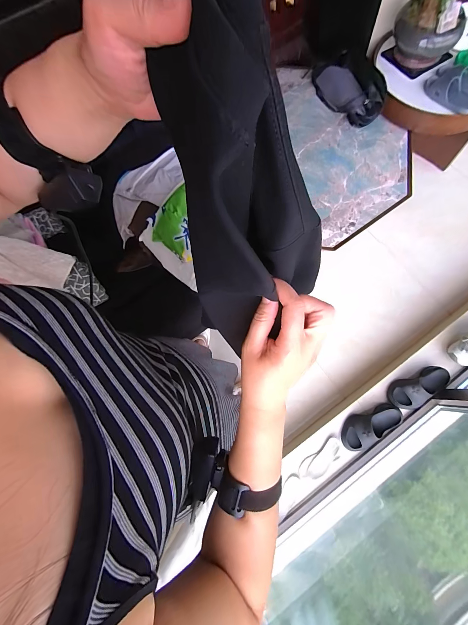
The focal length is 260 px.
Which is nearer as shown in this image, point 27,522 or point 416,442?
point 27,522

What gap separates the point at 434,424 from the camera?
3.354ft

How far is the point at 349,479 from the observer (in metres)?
1.01

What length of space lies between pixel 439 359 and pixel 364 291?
1.637 ft

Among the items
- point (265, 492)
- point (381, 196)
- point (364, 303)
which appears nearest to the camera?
point (265, 492)

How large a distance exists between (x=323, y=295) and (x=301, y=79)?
4.160 ft

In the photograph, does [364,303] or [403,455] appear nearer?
[403,455]

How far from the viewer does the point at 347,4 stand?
144.2 cm

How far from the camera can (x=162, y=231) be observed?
790 mm

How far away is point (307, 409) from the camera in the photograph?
1.28 meters

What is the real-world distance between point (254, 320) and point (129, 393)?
13.3 cm

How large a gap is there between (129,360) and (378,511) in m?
1.25

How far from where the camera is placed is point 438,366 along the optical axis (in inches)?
42.60

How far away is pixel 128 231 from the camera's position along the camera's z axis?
1.01m

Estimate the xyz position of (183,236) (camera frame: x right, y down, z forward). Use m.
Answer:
(-0.140, -0.216, 0.786)

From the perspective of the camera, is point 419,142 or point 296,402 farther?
point 419,142

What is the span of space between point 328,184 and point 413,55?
802 millimetres

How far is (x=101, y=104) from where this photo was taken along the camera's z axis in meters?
0.23

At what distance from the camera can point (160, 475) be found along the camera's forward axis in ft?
0.72

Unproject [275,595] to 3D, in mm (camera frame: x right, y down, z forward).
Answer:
(175, 1169, 1034)

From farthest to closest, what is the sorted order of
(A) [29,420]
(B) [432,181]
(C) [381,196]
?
(B) [432,181]
(C) [381,196]
(A) [29,420]

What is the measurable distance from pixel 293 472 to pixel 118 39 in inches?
49.84

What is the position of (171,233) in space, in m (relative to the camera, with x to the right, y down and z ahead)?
(-0.175, -0.223, 0.782)
